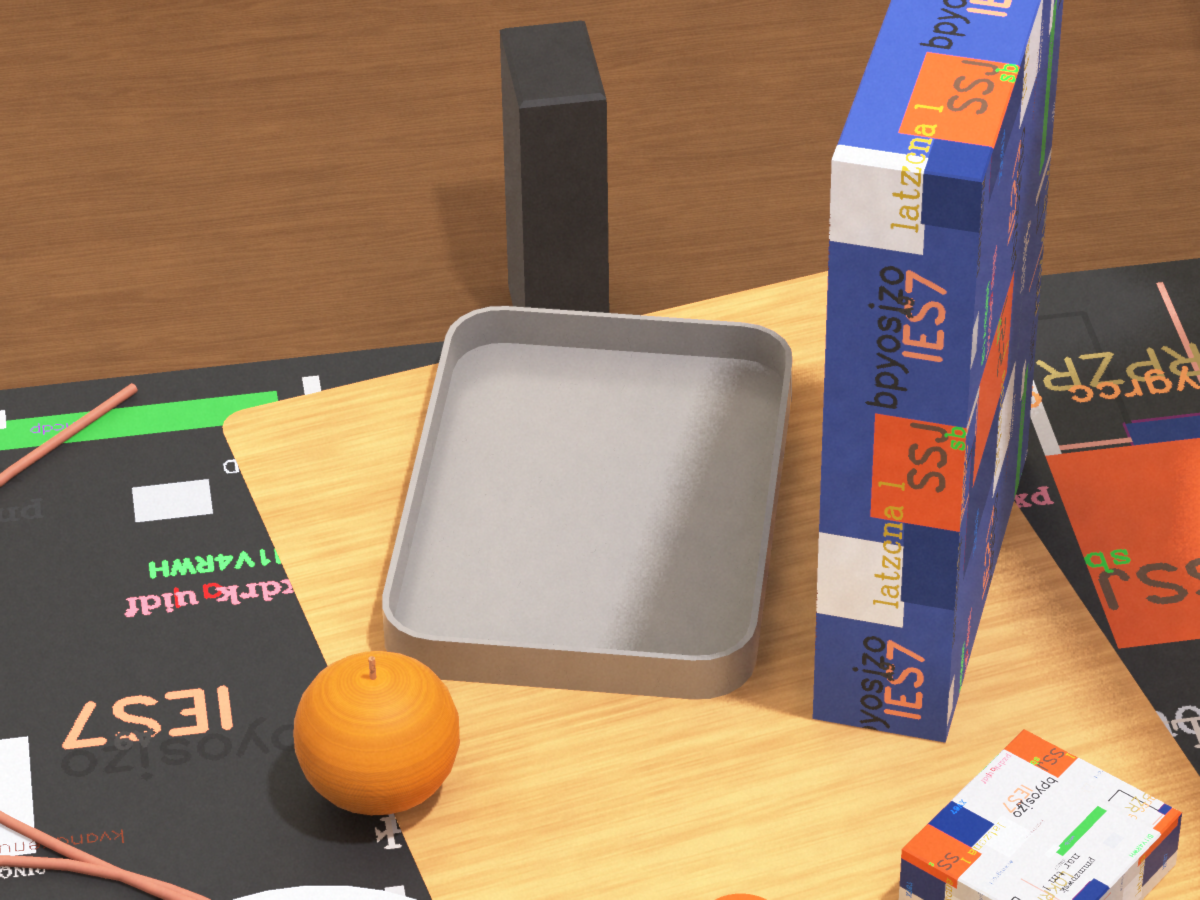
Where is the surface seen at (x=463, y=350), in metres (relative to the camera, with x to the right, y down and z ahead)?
(-0.060, -0.044, 1.720)

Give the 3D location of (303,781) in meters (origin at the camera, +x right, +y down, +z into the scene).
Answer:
(-0.116, 0.130, 1.529)

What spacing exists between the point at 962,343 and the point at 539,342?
0.355 metres

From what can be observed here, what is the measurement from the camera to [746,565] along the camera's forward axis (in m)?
1.615

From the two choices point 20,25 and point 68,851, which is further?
point 20,25

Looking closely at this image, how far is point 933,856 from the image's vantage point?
145.3cm

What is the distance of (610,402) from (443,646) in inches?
7.20

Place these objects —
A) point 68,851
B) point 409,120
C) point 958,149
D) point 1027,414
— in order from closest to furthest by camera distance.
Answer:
point 958,149 < point 68,851 < point 1027,414 < point 409,120

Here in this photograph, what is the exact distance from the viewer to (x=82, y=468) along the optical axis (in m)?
1.672

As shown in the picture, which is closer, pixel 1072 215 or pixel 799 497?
pixel 799 497

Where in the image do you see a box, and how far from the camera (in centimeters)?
[929,349], 141.3 centimeters

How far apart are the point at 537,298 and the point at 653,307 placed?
0.471 feet

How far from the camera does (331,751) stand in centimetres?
147.8

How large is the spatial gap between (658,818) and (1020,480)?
0.252 m

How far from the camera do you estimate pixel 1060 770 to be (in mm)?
1486

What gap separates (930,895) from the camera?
146.1 centimetres

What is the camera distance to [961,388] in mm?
1421

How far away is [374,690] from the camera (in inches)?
58.34
